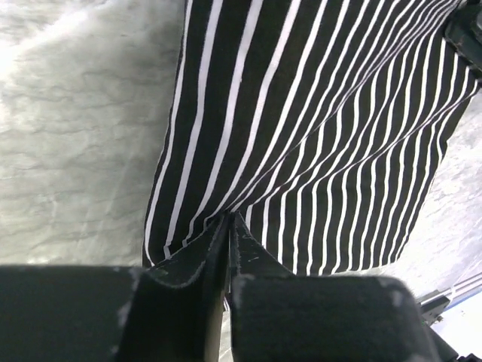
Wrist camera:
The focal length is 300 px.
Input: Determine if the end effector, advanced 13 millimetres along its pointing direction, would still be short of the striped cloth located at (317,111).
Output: yes
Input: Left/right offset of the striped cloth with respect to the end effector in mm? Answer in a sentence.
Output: Relative to the jaws, the side-to-side position of the striped cloth is 41 millimetres to the right.
